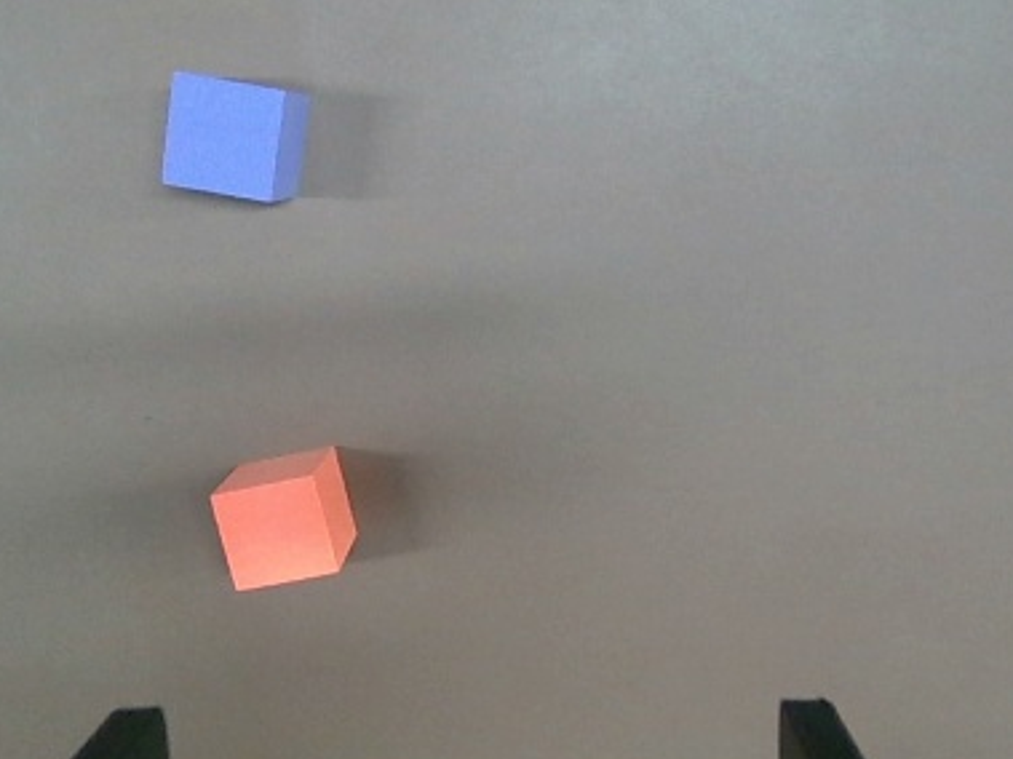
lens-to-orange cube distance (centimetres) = 59.7
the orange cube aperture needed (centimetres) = 8.4
